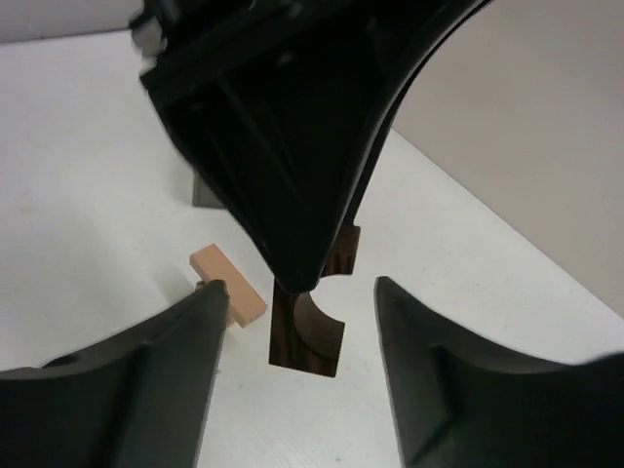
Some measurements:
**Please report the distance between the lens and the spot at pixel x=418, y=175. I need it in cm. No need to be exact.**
61 cm

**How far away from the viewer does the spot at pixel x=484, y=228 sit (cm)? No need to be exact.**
58 cm

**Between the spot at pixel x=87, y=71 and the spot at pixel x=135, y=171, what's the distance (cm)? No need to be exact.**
20 cm

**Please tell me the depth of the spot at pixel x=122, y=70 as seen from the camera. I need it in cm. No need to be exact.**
55 cm

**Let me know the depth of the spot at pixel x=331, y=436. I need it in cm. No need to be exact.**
34 cm

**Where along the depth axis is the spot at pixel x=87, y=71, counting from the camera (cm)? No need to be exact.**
53 cm

